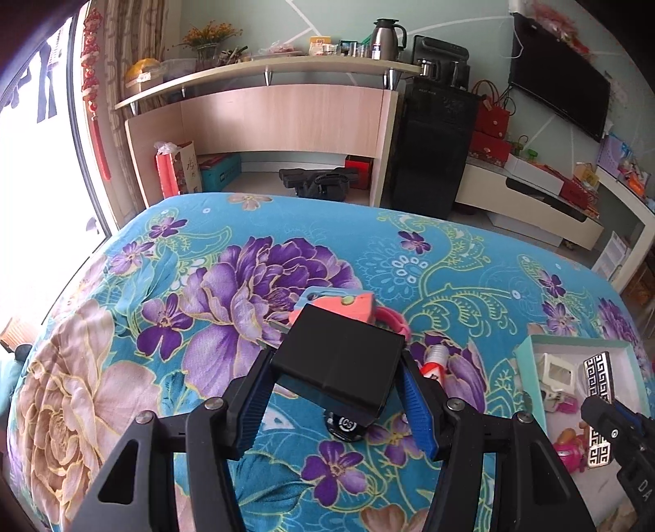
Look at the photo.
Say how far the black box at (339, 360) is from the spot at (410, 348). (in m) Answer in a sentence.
My estimate is 0.136 metres.

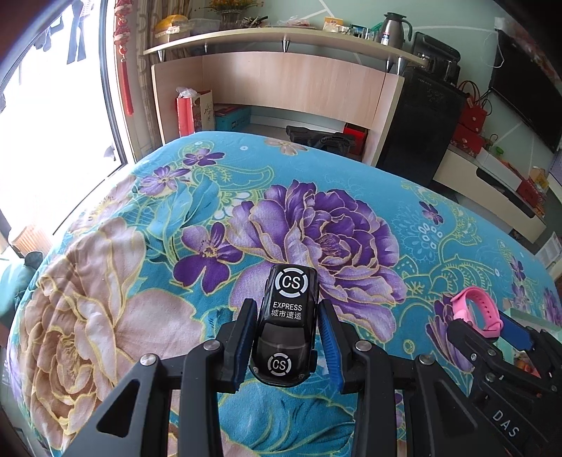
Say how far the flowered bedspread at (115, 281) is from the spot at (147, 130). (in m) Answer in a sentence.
My estimate is 1.356 metres.

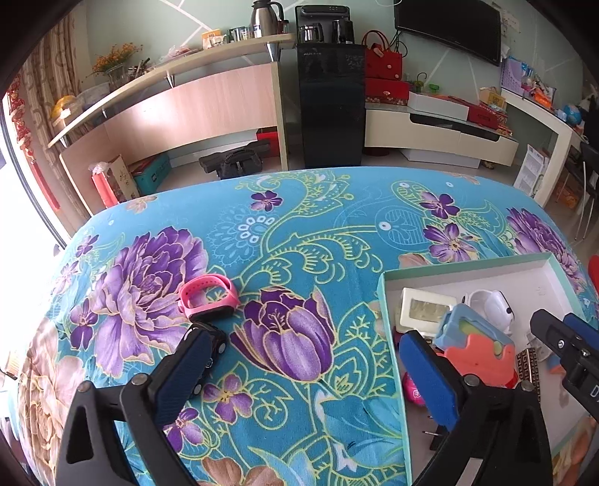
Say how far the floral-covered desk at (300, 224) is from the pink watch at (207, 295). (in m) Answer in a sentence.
My estimate is 0.131 metres.

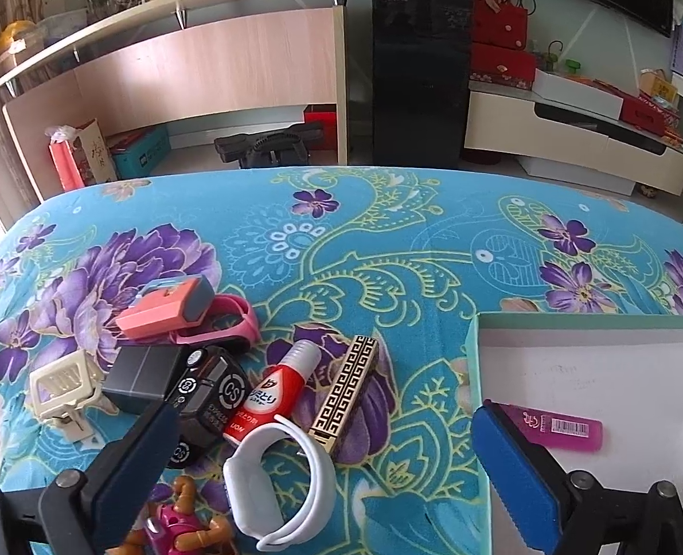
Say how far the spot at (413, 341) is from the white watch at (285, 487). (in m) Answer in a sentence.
My estimate is 0.119 metres.

